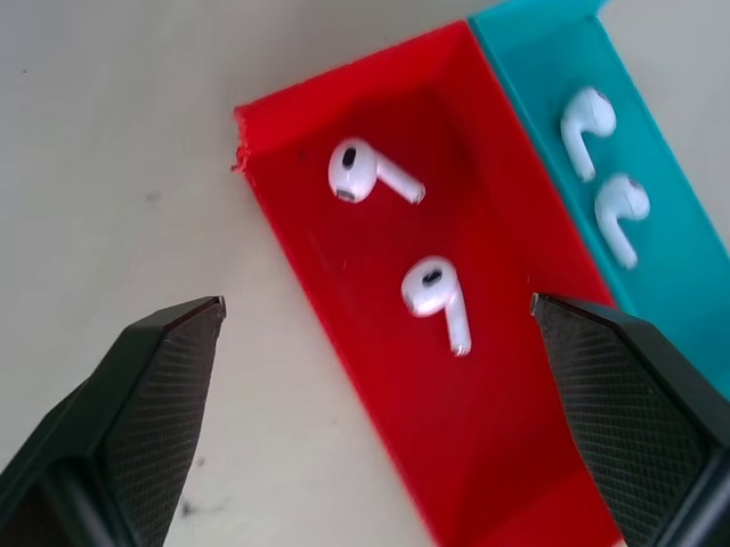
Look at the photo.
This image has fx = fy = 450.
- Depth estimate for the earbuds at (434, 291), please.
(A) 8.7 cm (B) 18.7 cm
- B
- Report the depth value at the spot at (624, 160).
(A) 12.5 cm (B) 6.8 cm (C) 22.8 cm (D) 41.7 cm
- C
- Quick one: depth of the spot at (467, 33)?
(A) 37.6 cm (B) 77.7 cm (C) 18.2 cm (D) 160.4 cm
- C
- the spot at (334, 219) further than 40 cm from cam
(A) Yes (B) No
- B
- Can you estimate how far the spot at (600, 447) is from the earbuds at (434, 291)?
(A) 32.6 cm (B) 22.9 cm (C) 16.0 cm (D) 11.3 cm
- D
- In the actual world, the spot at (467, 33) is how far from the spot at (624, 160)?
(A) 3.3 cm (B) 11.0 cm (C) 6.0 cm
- B
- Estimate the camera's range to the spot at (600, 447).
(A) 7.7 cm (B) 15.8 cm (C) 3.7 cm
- A
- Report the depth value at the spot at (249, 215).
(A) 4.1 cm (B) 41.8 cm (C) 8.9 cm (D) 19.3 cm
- D
